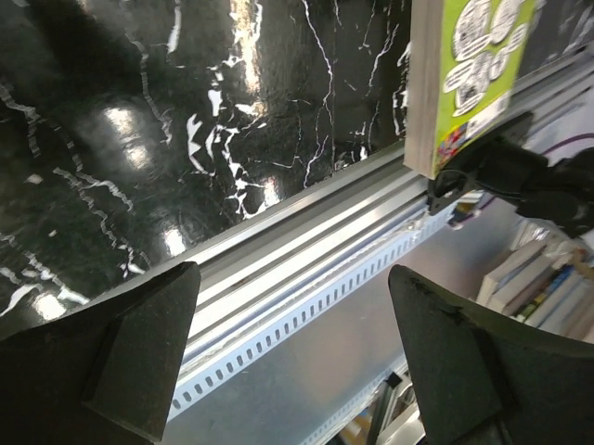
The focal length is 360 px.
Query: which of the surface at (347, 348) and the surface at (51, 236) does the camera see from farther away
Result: the surface at (347, 348)
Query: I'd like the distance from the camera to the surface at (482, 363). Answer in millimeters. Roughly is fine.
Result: 75 millimetres
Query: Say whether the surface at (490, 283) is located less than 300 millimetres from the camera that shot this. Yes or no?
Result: no
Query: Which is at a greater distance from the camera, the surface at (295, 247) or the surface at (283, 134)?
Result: the surface at (295, 247)
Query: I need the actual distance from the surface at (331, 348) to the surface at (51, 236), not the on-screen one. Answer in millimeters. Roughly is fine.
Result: 362 millimetres
